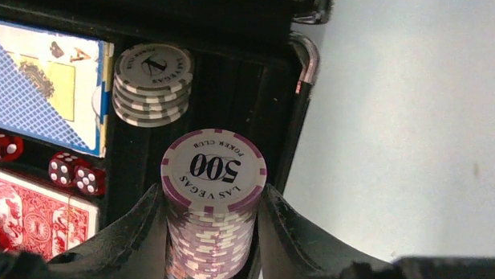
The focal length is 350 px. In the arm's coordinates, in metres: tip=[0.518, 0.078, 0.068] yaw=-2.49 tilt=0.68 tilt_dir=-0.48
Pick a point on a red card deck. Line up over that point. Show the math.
Red card deck: at (46, 219)
Going straight down, the gripper lands at: (213, 191)
Gap right in the image ~ -0.128 m
Gap up in the image ~ -0.047 m
Image right, in the arm's axes = (cos(yaw), sin(yaw)) = (cos(-2.49), sin(-2.49)) = (-0.795, -0.606)
Image up, in the arm's axes = (-sin(yaw), cos(yaw)) = (0.606, -0.795)
Move = gap right * image right + gap up * image up = -0.128 * (-0.795, -0.606) + (-0.047) * (0.606, -0.795) = (0.073, 0.115) m
New position = tip + move = (0.518, 0.078) + (0.073, 0.115) = (0.591, 0.193) m
Distance to move = sqrt(0.073**2 + 0.115**2) = 0.136 m
Lined up before moving (within 0.02 m)? 0.136 >= 0.02, so no
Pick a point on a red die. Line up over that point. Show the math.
Red die: at (3, 145)
Going straight down, the gripper lands at: (213, 191)
Gap right in the image ~ -0.154 m
Gap up in the image ~ 0.001 m
Image right, in the arm's axes = (cos(yaw), sin(yaw)) = (cos(-2.49), sin(-2.49)) = (-0.795, -0.606)
Image up, in the arm's axes = (-sin(yaw), cos(yaw)) = (0.606, -0.795)
Move = gap right * image right + gap up * image up = -0.154 * (-0.795, -0.606) + 0.001 * (0.606, -0.795) = (0.123, 0.093) m
New position = tip + move = (0.518, 0.078) + (0.123, 0.093) = (0.641, 0.171) m
Distance to move = sqrt(0.123**2 + 0.093**2) = 0.154 m
Lined up before moving (within 0.02 m)? 0.154 >= 0.02, so no
